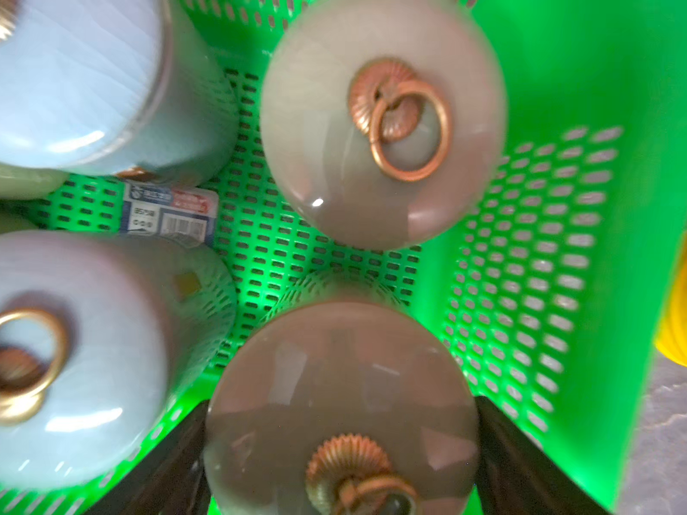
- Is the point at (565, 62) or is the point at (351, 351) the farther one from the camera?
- The point at (565, 62)
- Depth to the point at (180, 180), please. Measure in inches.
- 5.7 inches
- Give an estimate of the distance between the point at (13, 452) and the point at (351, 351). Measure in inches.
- 4.1 inches
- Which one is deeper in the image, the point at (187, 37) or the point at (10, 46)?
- The point at (187, 37)
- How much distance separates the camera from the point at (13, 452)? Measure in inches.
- 3.3 inches
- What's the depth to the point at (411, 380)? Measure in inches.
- 3.1 inches
